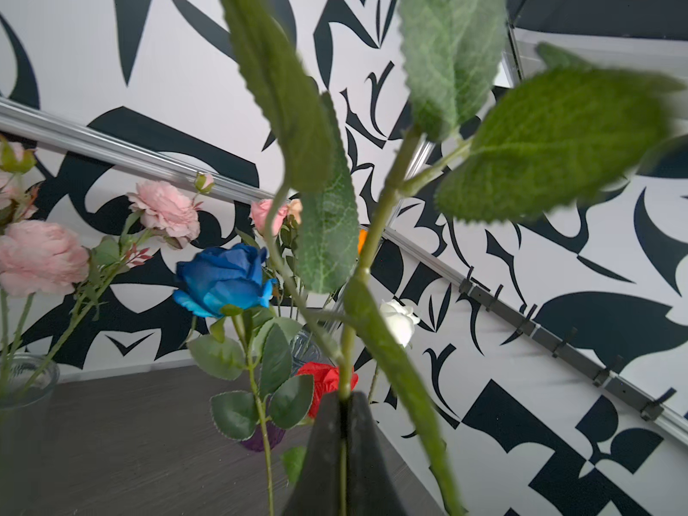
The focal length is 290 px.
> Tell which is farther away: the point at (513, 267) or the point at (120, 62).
the point at (513, 267)
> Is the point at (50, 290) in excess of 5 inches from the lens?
yes
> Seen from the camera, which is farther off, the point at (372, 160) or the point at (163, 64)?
the point at (372, 160)
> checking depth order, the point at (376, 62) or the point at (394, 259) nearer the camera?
the point at (376, 62)
